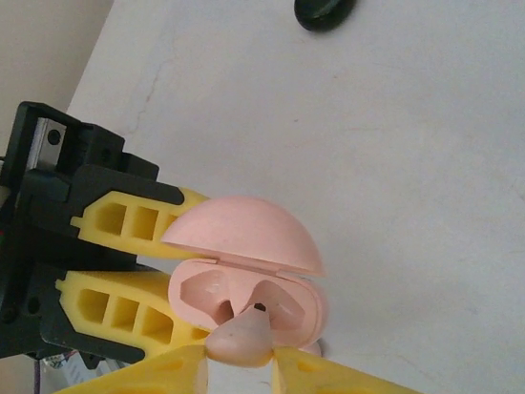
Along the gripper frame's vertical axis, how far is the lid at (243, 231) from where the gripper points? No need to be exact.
3 centimetres up
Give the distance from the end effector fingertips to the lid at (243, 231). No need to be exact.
3 centimetres
